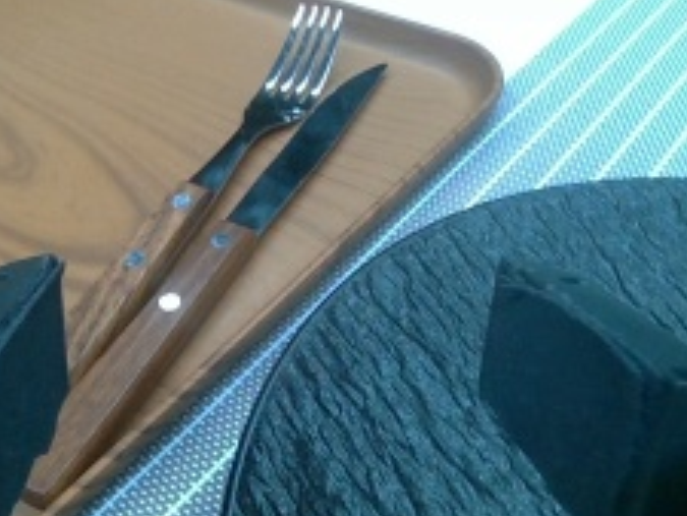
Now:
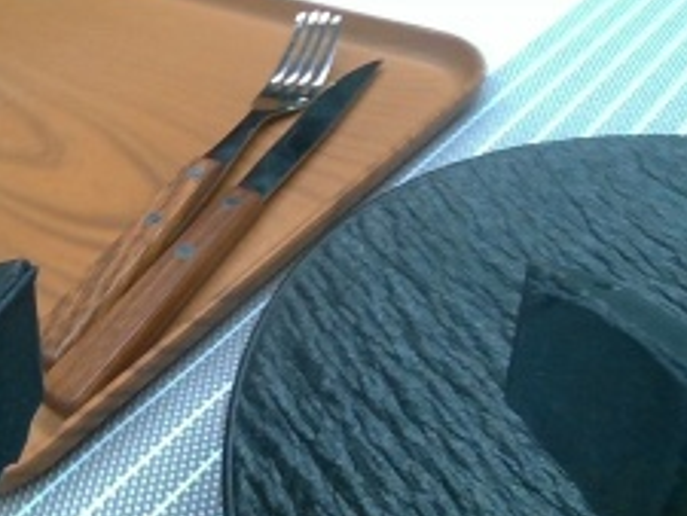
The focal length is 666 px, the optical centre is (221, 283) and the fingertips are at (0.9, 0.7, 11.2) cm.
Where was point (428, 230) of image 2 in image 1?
[444, 288]
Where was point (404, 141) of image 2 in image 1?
[412, 167]
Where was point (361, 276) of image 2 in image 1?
[369, 346]
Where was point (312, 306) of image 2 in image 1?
[315, 385]
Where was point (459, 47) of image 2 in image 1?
[472, 51]
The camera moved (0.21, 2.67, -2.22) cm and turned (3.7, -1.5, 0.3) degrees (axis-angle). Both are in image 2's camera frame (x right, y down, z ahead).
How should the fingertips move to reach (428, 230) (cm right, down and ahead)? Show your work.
In image 1: (444, 288)
Lens distortion: small
Corrected for the turn = (444, 288) rotated by (-3.7, 1.5, -0.3) degrees = (464, 330)
Disparity in y = 330 - 230 = 100 px
Pixels from centre = 330 - 283 = 47 px
Depth = (focal length × move down - pixels from centre × move ahead) / disparity = (666 × 2.67 - 47 × (-2.22)) / 100 = (1778.22 - (-104.34)) / 100 = 1882.56 / 100 = 18.8 cm
Right of the camera = (x - centre x) × depth / focal length = (428 - 221) × 18.8 / 666 = 5.8 cm
Down from the camera = (y - centre y) × depth / focal length = (230 - 283) × 18.8 / 666 = -1.5 cm
Offset = (right, down, depth) - fingertips = (5.8, -1.5, 18.8) - (0.9, 0.7, 11.2) = (4.9, -2.2, 7.6) cm
Is that point where the fingertips would close? no
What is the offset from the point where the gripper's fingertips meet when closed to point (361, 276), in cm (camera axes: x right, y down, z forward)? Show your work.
In image 1: (369, 346)
Lens distortion: small
Corrected for the turn = (369, 346) rotated by (-3.7, 1.5, -0.3) degrees = (389, 389)
Disparity in y = 389 - 276 = 113 px
Pixels from centre = 389 - 283 = 106 px
Depth = (focal length × move down - pixels from centre × move ahead) / disparity = (666 × 2.67 - 106 × (-2.22)) / 113 = (1778.22 - (-235.32)) / 113 = 2013.54 / 113 = 17.8 cm
Right of the camera = (x - centre x) × depth / focal length = (361 - 221) × 17.8 / 666 = 3.7 cm
Down from the camera = (y - centre y) × depth / focal length = (276 - 283) × 17.8 / 666 = -0.2 cm
Offset = (right, down, depth) - fingertips = (3.7, -0.2, 17.8) - (0.9, 0.7, 11.2) = (2.8, -0.9, 6.6) cm
Is that point where the fingertips would close? no
